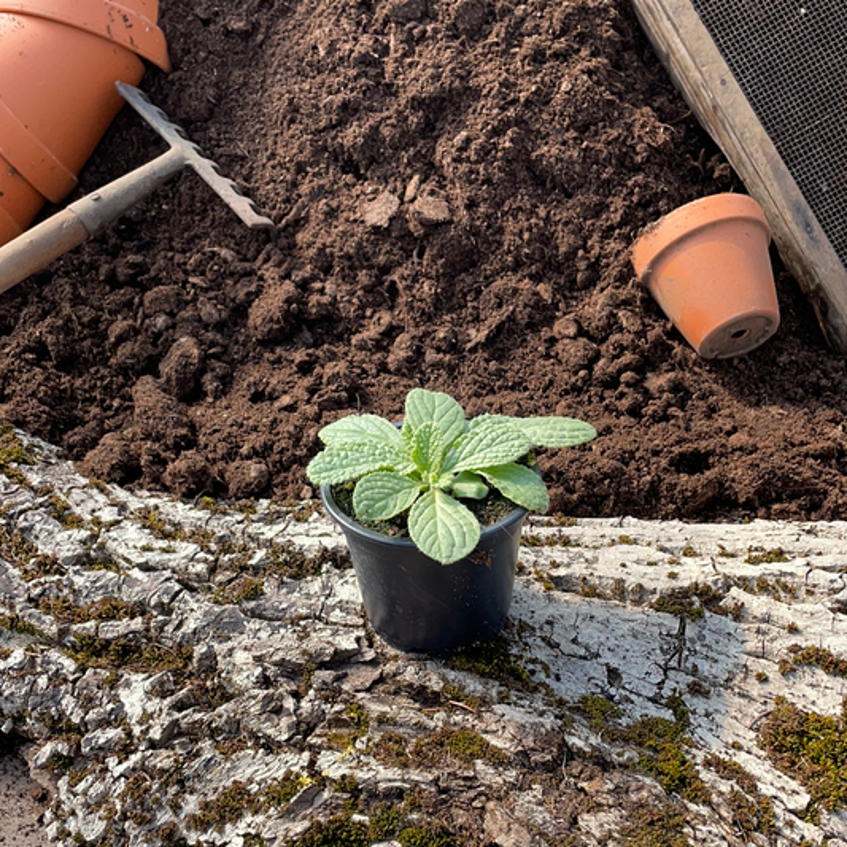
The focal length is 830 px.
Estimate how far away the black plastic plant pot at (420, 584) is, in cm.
38.3
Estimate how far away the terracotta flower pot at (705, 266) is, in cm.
59.2
